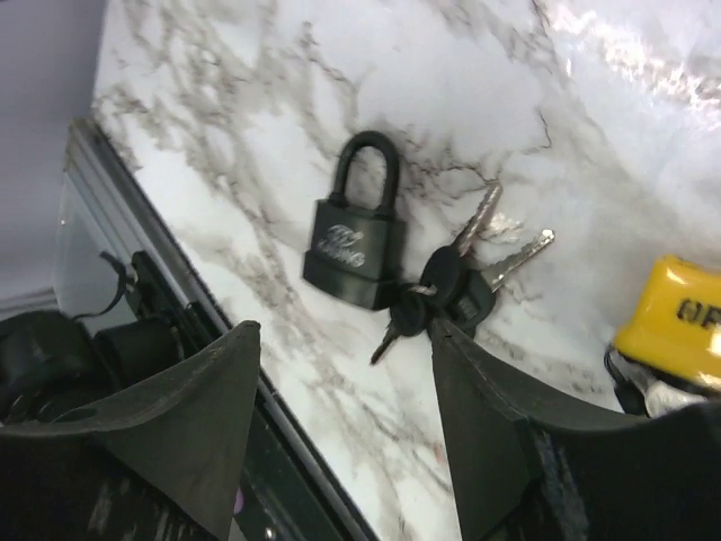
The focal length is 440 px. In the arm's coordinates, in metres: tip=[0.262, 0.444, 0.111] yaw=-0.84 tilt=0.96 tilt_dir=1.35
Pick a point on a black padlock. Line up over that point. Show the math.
Black padlock: pixel (356, 241)
Where the gripper would land: (452, 296)
Offset right in the picture ≈ -0.049 m
Offset up in the picture ≈ 0.024 m
Picture right, in the arm's axes = (cos(yaw), sin(yaw)) = (cos(-0.84), sin(-0.84)) = (0.667, -0.745)
Picture up, in the arm's axes = (-sin(yaw), cos(yaw)) = (0.745, 0.667)
Move = offset right · picture right + offset up · picture up = -0.049 · (0.667, -0.745) + 0.024 · (0.745, 0.667) = (-0.015, 0.053) m
Goal = tip + move = (0.262, 0.444) + (-0.015, 0.053) = (0.247, 0.497) m
Length of the move = √((-0.015)² + 0.053²) = 0.055 m
Lined up before moving (within 0.02 m)? 0.055 ≥ 0.02, so no
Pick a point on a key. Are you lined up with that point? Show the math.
Key: pixel (409, 312)
Where the gripper would land: (452, 296)
Offset right in the picture ≈ -0.030 m
Offset up in the picture ≈ -0.014 m
Picture right, in the arm's axes = (cos(yaw), sin(yaw)) = (cos(-0.84), sin(-0.84)) = (0.667, -0.745)
Picture up, in the arm's axes = (-sin(yaw), cos(yaw)) = (0.745, 0.667)
Move = offset right · picture right + offset up · picture up = -0.030 · (0.667, -0.745) + (-0.014) · (0.745, 0.667) = (-0.030, 0.013) m
Goal = tip + move = (0.262, 0.444) + (-0.030, 0.013) = (0.232, 0.457) m
Length of the move = √((-0.030)² + 0.013²) = 0.033 m
Lined up (within 0.02 m)? 0.033 ≥ 0.02, so no
